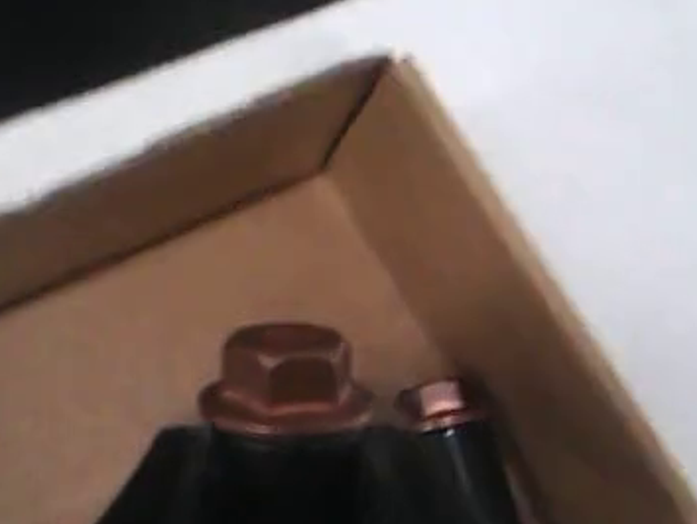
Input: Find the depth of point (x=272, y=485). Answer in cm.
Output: 10.4 cm
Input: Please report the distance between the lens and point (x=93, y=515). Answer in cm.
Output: 19.2 cm
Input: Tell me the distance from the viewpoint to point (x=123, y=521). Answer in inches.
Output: 3.6 in
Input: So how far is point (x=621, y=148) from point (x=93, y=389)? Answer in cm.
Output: 14.1 cm
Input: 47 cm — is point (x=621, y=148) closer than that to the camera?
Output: yes
